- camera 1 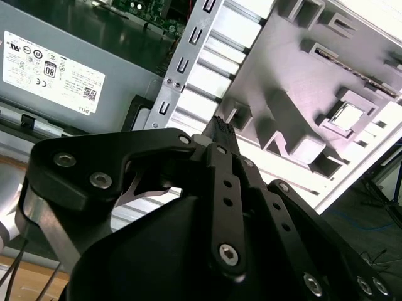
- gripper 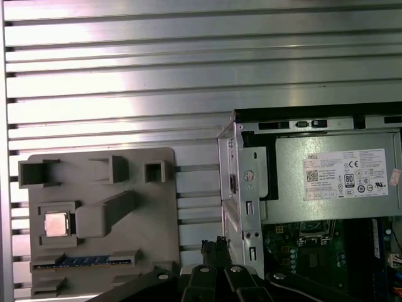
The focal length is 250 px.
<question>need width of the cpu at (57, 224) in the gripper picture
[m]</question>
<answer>I'd put it at 0.033 meters.</answer>
